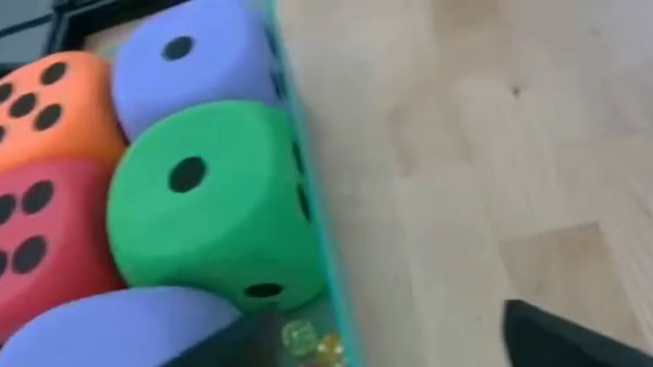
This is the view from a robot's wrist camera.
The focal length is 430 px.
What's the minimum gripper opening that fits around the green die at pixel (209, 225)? about 73 millimetres
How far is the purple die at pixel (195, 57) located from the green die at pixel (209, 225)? about 85 millimetres
